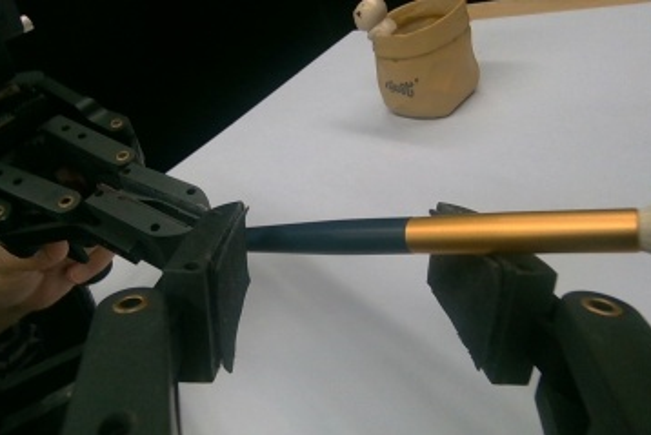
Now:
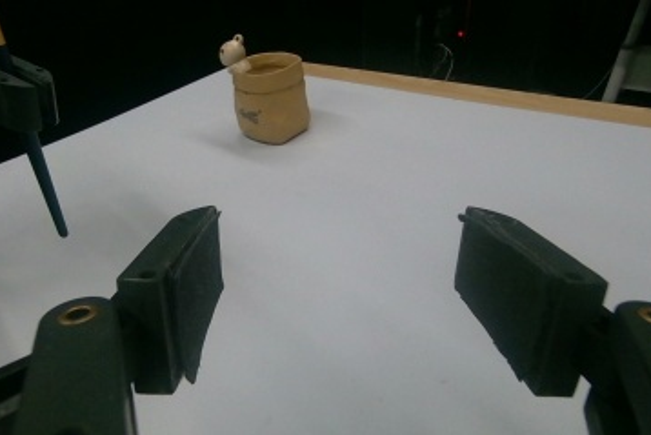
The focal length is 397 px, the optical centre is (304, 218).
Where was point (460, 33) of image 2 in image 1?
out of view
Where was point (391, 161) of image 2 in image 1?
[633, 112]
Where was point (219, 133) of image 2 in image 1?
[362, 116]
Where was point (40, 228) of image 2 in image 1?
hidden
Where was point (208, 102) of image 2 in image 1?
[335, 82]
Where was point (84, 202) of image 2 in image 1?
hidden
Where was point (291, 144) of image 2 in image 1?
[457, 115]
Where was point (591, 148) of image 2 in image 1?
out of view
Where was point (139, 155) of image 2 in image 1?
[275, 158]
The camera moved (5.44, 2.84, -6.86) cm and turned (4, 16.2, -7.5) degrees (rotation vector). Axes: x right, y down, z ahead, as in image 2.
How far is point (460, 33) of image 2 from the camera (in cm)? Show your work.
Same point in image 1: out of view, so can't triangulate
Estimated depth ≈ 178.8 cm
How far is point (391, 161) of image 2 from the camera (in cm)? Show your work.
Same point in image 1: (633, 112)
Lens distortion: small
Corrected for the turn = (633, 112) rotated by (-4, -16.2, 7.5) degrees = (481, 185)
Parallax in x = 481 - 391 = 90 px
Pixels from centre = 481 - 304 = 177 px
Depth = (focal length × move right - pixels from centre × move ahead) / parallax = (397 × 5.44 - 177 × (-6.86)) / 90 = (2159.68 - (-1214.22)) / 90 = 3373.9 / 90 = 37.5 cm
